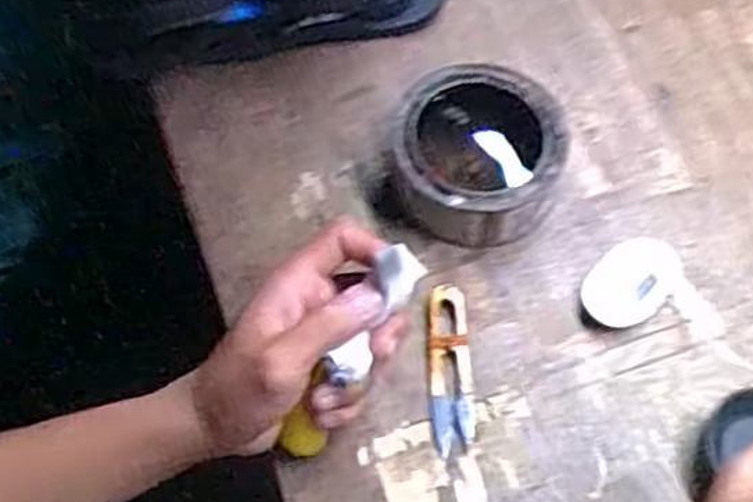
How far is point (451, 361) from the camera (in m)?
0.518
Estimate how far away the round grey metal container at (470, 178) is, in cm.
55.5
